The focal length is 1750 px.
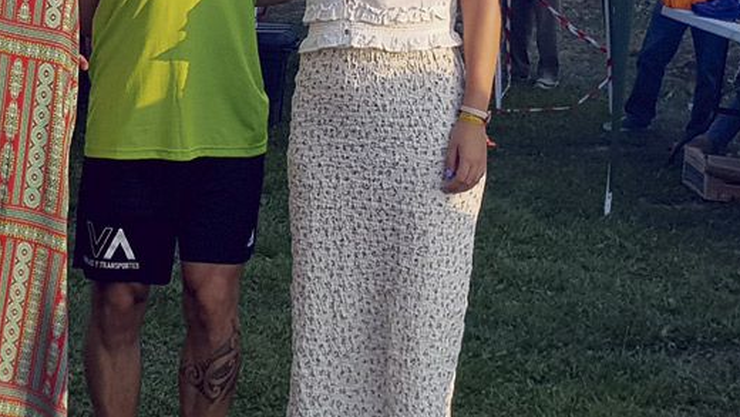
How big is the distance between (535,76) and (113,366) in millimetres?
7942

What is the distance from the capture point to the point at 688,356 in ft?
20.2

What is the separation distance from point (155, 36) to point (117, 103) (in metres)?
0.17

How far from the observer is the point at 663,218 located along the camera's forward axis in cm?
820

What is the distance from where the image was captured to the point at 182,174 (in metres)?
3.86

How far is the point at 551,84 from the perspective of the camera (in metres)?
11.6

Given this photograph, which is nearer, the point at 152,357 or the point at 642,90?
the point at 152,357

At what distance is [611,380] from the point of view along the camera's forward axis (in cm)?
577

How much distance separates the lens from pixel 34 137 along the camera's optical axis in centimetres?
370

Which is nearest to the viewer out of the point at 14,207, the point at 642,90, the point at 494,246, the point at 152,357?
the point at 14,207

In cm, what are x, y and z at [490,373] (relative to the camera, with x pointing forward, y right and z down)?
(576, 39, 54)

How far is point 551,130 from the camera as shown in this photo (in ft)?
33.3

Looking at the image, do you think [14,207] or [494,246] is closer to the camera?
[14,207]

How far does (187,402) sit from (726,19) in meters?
5.64

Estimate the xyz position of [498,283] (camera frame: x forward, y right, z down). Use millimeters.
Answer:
(6879, 497, 292)

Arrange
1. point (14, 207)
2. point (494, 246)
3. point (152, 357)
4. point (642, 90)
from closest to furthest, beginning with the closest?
1. point (14, 207)
2. point (152, 357)
3. point (494, 246)
4. point (642, 90)

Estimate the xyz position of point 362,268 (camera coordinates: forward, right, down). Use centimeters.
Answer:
(392, -2, 13)

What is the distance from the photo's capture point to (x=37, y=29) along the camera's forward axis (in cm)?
366

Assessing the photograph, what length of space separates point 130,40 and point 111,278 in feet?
1.82

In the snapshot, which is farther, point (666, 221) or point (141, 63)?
point (666, 221)

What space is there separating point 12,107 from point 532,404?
2.34m

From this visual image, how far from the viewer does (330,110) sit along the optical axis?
3.85 metres

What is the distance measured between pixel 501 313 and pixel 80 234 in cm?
278
